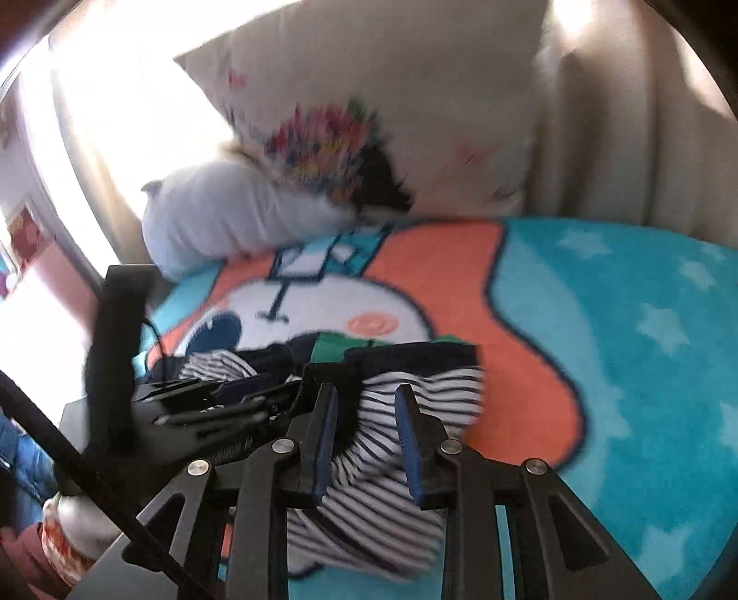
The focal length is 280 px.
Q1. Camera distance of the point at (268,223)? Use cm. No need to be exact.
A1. 35 cm

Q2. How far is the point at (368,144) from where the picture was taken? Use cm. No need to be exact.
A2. 22 cm

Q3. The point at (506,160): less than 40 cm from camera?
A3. yep

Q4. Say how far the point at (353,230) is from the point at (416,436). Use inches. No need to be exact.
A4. 12 in

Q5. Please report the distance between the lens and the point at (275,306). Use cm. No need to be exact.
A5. 31 cm

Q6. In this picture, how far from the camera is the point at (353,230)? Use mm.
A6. 359 mm

